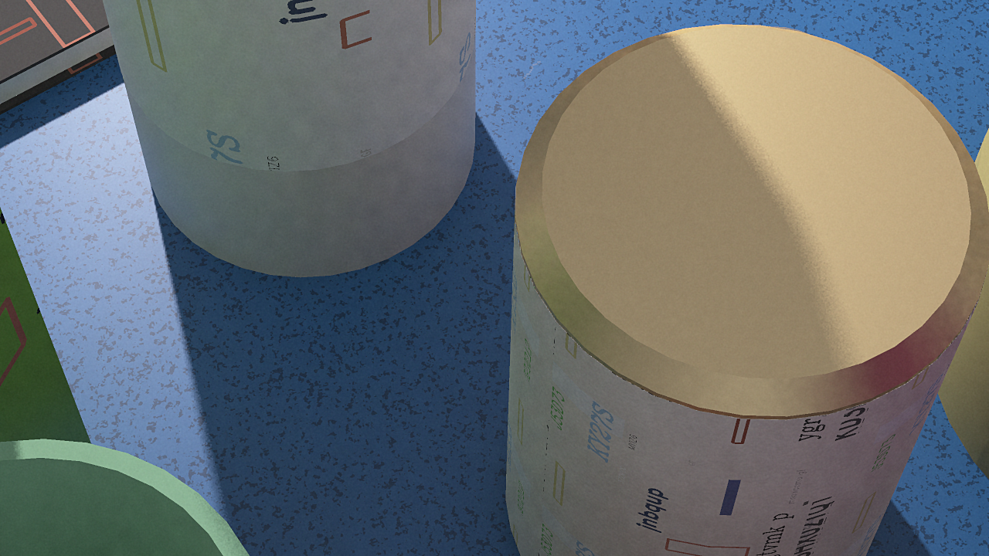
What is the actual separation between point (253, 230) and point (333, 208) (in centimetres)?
2.0

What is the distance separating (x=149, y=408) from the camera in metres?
0.39

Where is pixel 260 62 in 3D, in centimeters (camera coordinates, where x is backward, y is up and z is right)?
(-34.1, 4.0, -4.3)

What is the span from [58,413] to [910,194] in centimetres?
16.0

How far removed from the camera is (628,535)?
311 mm

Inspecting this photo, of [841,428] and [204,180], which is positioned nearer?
[841,428]

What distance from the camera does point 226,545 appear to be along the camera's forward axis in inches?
9.99

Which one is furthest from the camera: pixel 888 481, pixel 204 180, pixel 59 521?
pixel 204 180

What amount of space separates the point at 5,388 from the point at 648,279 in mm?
116

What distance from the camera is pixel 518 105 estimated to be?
430 mm

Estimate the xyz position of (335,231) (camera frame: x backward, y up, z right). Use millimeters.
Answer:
(-391, 10, -34)

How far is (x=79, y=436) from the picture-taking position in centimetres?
35.4

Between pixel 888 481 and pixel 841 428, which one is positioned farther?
pixel 888 481

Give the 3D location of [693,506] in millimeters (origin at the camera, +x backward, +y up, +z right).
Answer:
(-294, -37, 32)

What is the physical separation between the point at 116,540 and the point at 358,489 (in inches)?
4.10

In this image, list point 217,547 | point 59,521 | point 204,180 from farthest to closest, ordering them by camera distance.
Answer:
point 204,180 > point 59,521 > point 217,547

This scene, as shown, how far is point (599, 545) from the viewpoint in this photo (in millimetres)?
321

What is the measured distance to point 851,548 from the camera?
0.33 m

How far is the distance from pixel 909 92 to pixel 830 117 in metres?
0.01

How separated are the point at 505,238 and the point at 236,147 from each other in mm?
72

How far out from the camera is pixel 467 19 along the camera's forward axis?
1.221 ft

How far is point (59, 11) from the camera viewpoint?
1.411ft

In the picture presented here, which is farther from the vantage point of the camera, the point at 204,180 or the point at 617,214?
the point at 204,180
